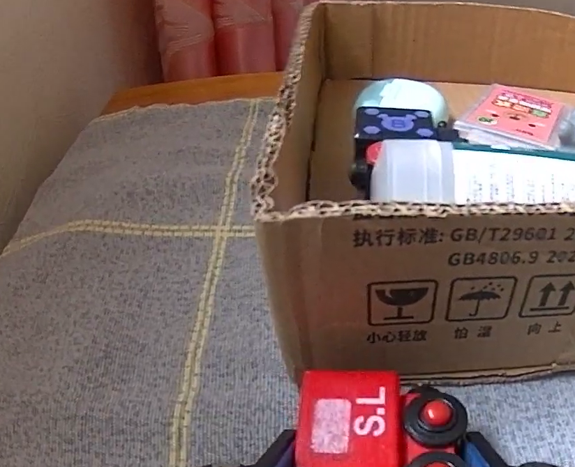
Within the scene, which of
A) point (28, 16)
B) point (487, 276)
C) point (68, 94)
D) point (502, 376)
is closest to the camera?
point (487, 276)

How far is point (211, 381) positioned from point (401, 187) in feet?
0.33

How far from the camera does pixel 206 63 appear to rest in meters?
0.52

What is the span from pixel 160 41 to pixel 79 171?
273 mm

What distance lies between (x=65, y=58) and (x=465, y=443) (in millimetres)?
404

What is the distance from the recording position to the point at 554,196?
142 millimetres

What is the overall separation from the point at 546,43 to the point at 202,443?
33.7 centimetres

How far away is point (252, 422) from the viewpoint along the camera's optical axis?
17.3 cm

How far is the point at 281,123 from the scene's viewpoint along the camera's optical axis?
169 mm

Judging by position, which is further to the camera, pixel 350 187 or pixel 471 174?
pixel 350 187

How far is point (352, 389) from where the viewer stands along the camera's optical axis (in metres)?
0.14

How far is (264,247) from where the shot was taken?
139mm

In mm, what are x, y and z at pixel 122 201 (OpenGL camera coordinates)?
(-91, 20, -277)

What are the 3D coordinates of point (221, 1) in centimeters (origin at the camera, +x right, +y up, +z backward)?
(-7.4, 23.4, -48.6)

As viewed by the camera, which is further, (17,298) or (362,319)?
(17,298)

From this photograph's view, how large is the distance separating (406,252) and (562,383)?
94mm

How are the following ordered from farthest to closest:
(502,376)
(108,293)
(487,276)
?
(108,293) > (502,376) > (487,276)

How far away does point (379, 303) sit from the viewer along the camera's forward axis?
150 millimetres

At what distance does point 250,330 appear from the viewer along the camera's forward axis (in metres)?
0.20

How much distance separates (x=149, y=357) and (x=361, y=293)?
97 millimetres

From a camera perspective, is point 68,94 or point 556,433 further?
point 68,94

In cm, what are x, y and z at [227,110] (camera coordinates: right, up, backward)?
(-4.2, 8.4, -34.9)

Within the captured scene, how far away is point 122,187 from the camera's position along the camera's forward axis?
287 mm
